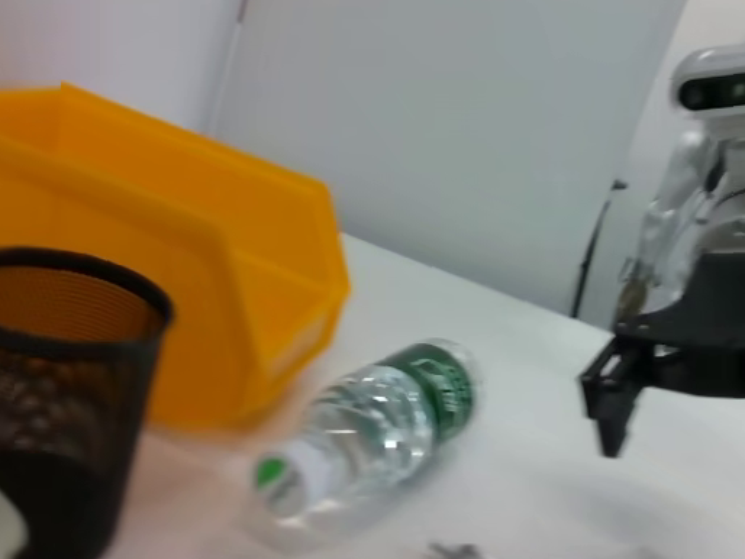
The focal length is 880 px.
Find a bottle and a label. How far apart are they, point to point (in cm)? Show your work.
Bottle: at (381, 422), depth ≈ 42.8 cm
Label: at (447, 383), depth ≈ 47.7 cm
Difference across the image ≈ 3.5 cm
Depth difference = 47.7 - 42.8 = 4.9 cm
Distance = sqrt(difference across the image^2 + depth difference^2) = sqrt(3.5^2 + 4.9^2) = 6.0 cm
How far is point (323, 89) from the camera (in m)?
0.88
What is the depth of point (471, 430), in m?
0.56
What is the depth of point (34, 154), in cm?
42.3
